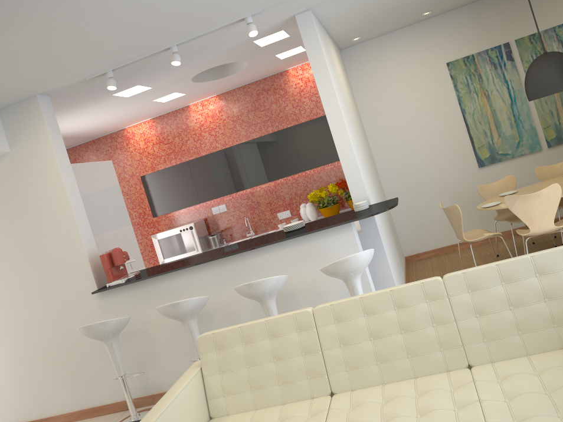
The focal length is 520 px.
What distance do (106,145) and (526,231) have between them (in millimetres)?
6223

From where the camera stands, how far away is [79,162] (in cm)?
850

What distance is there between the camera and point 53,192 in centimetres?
510

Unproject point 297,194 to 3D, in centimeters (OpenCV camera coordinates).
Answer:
(23, -25, 775)

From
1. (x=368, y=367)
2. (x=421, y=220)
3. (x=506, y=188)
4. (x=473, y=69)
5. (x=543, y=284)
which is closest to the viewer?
(x=543, y=284)

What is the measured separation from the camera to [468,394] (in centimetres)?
263

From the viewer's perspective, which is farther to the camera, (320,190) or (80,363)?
(320,190)

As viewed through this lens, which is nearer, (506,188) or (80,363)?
(80,363)

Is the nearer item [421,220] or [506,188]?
[506,188]

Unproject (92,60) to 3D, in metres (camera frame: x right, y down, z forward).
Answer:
(-1.65, -1.32, 4.50)

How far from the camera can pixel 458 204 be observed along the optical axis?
7.25m

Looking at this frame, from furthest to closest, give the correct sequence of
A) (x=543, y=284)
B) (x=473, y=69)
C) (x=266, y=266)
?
1. (x=473, y=69)
2. (x=266, y=266)
3. (x=543, y=284)

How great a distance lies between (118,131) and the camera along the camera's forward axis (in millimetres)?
8259

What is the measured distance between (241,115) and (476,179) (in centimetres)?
349

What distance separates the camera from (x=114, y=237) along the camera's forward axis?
19.4ft

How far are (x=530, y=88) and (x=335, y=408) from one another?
4.25 m

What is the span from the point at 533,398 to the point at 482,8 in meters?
5.86

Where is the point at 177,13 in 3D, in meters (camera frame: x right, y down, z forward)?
(-0.81, -1.55, 3.99)

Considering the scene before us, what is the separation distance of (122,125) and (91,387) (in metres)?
4.10

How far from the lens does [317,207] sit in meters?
7.29

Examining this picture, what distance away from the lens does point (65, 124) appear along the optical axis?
263 inches

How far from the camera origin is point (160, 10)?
382 centimetres

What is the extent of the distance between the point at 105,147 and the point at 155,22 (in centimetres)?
470
